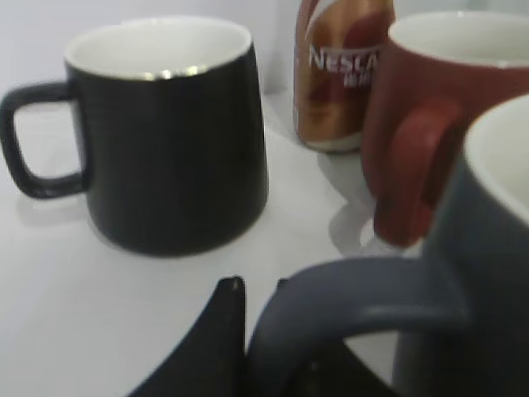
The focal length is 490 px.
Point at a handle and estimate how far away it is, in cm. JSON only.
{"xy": [334, 301], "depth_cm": 8.0}
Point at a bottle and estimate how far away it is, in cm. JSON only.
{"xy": [345, 18], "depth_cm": 25.9}
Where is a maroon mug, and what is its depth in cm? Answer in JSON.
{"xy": [450, 66], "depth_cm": 18.8}
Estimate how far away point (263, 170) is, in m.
0.24
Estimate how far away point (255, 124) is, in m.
0.22
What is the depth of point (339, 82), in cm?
27.5
